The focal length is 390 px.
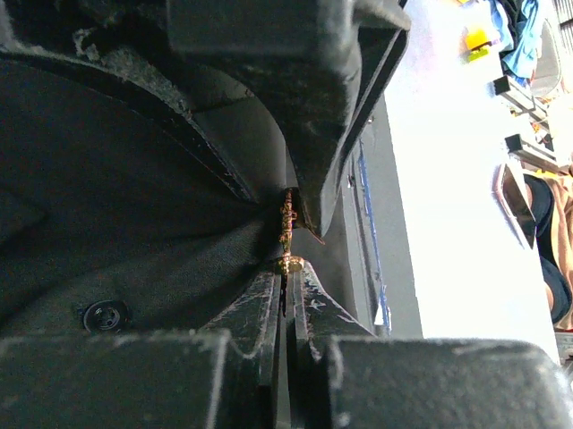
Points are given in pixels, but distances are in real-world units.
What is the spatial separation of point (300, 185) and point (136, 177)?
67 mm

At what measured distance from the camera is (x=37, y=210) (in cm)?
13.6

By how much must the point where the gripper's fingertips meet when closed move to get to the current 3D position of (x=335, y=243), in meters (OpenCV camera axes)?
(0.036, 0.002, 0.142)

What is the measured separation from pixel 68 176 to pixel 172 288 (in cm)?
5.5

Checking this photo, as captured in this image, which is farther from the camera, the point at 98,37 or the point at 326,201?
the point at 326,201

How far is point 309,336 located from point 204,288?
0.229 ft

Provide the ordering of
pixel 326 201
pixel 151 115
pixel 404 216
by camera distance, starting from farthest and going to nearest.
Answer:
pixel 404 216, pixel 326 201, pixel 151 115

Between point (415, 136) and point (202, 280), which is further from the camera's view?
point (415, 136)

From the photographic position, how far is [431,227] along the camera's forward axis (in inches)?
16.81

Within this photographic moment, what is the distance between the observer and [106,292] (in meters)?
0.134

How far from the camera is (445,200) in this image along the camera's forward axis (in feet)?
1.526

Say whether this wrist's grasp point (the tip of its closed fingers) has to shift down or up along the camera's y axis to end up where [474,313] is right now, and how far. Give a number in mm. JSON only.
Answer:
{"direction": "down", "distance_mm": 101}

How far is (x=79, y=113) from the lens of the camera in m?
0.137

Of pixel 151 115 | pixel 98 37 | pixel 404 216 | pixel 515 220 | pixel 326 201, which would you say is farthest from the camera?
pixel 515 220

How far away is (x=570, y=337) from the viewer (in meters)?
0.838

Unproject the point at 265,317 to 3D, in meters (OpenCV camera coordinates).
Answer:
(-0.005, 0.023, 0.085)

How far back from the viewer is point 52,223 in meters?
0.137

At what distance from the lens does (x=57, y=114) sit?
136mm

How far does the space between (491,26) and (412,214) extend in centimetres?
54.4

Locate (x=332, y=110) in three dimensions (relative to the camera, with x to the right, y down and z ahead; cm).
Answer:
(0.8, -1.8, 6.7)

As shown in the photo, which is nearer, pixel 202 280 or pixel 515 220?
pixel 202 280

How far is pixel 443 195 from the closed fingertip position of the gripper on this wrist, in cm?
37.2

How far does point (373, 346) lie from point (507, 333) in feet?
1.949

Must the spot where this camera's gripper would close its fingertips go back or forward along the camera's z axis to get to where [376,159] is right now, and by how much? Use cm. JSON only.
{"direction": "forward", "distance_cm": 22.8}

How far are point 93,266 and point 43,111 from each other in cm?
5.7

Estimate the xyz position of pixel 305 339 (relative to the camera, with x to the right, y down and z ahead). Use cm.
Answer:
(0.4, 2.3, 7.1)

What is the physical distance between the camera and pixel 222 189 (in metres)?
0.140
